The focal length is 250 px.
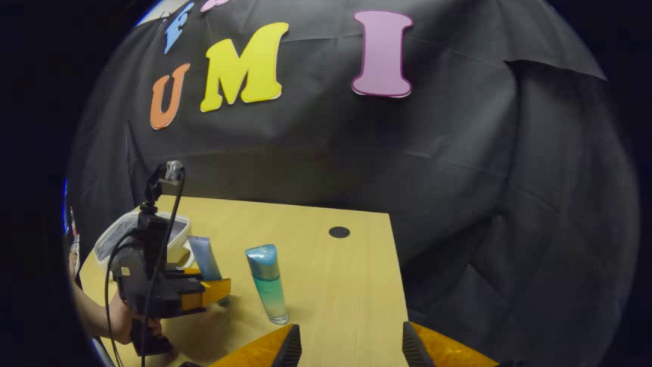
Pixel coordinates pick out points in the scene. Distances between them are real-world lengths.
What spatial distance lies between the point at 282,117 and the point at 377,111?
0.29 meters

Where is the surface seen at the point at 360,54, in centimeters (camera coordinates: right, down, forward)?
(9.0, -46.5, 67.1)

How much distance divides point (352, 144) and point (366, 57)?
0.32m

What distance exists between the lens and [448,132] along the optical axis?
71.2 centimetres

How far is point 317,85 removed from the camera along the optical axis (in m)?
0.72

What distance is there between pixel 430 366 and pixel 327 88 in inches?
30.52

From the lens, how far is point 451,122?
0.70 meters

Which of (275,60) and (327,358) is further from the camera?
(275,60)

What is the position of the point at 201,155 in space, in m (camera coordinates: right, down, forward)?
(-0.461, -0.143, 0.847)

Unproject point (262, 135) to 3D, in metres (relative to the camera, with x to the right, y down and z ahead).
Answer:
(-0.208, -0.186, 0.793)

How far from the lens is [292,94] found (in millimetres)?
742

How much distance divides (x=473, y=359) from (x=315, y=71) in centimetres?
81.4

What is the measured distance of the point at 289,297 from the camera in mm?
418

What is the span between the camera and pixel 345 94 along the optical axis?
719 millimetres

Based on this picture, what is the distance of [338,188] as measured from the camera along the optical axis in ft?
2.69

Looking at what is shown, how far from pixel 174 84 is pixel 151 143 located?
10.84 inches

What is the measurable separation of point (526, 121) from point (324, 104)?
2.182 feet

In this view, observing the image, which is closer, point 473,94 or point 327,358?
point 327,358

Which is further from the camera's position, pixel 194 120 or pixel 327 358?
pixel 194 120

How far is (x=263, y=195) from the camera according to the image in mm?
866

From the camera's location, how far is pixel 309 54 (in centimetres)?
69.6
